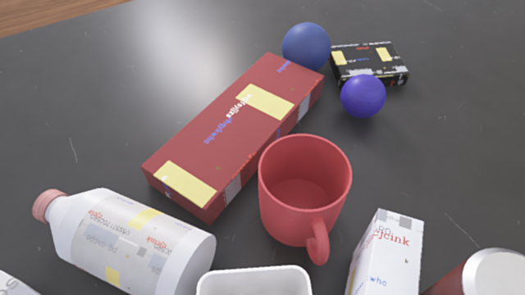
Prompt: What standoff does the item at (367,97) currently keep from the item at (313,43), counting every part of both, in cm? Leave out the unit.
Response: 4.8

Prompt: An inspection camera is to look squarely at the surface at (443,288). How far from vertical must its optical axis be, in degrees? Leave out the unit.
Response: 90

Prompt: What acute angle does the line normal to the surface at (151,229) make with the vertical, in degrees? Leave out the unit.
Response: 16

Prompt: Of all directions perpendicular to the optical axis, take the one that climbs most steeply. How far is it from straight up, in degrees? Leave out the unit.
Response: 52

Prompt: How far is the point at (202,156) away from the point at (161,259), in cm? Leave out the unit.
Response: 12.4

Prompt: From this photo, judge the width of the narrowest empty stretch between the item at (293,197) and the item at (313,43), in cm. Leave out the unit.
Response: 15.8

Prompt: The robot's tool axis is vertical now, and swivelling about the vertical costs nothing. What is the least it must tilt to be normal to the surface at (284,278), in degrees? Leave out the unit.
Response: 90

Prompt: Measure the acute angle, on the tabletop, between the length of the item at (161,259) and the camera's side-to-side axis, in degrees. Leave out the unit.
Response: 24

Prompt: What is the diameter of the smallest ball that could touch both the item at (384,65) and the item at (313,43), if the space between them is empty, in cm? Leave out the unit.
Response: 0.8

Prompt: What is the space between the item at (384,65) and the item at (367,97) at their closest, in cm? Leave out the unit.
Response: 1.4

